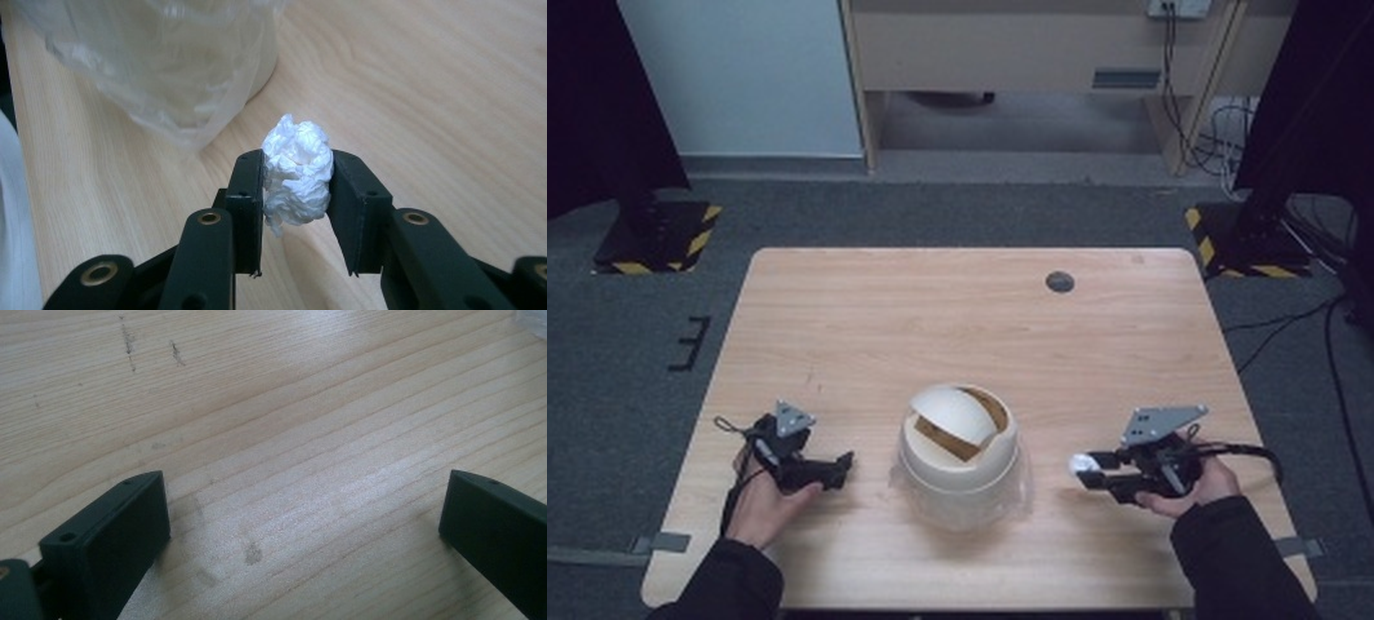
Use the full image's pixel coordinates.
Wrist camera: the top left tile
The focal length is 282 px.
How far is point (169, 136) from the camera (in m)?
0.18
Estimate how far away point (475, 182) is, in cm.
16.1
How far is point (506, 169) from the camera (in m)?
0.16
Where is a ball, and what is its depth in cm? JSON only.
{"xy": [297, 174], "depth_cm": 9.3}
